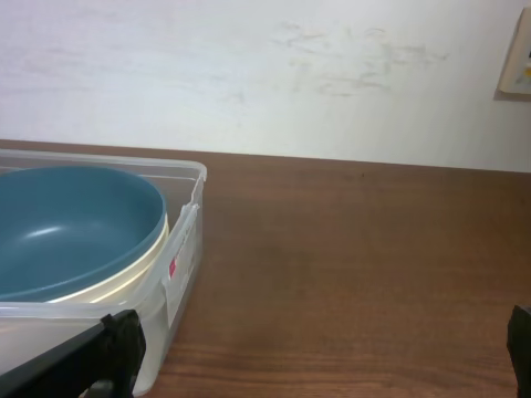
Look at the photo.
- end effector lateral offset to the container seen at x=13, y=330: 16 cm to the left.
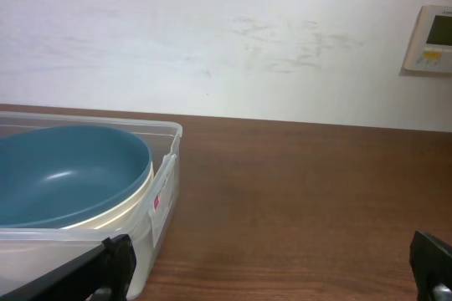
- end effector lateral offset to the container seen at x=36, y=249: 16 cm to the left.
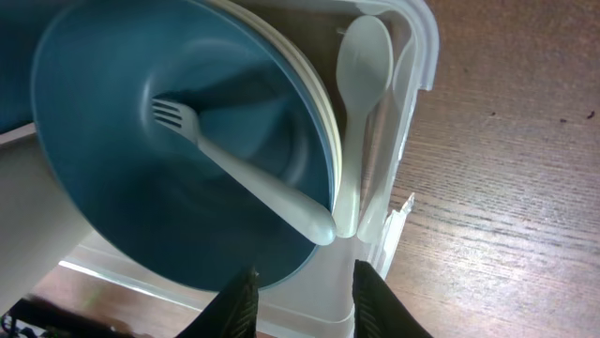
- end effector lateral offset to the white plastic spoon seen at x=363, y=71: 4 cm to the right.
